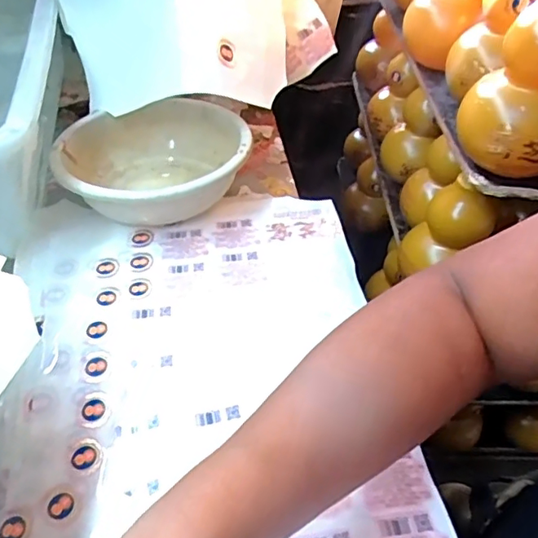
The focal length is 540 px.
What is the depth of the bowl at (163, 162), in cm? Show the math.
Endpoints: (53, 176), (252, 136)
True size ≈ 21.2 cm
Apparent size = √((252 − 53)² + (176 − 136)²) = 203 px
Distance from the camera = focal length × true size ÷ apparent size = 540 × 21.2 ÷ 203 = 56.4 cm
